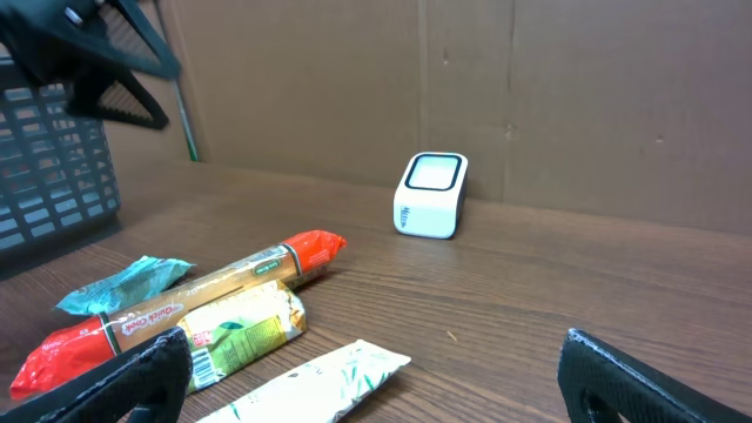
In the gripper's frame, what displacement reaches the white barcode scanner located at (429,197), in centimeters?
Measured from the fingertips in the gripper frame, the white barcode scanner located at (429,197) lies 7.4 cm right, 13.0 cm down and 40.9 cm forward.
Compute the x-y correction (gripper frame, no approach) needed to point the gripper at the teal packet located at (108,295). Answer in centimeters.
The in-plane displacement from the gripper axis to the teal packet located at (108,295) amounts to 28.7 cm left and 18.3 cm down.
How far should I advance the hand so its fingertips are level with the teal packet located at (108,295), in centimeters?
Ignoring sideways offset, the teal packet located at (108,295) is ahead of the fingertips along the gripper's axis by 25.9 cm.
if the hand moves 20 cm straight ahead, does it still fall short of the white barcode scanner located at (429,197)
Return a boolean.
True
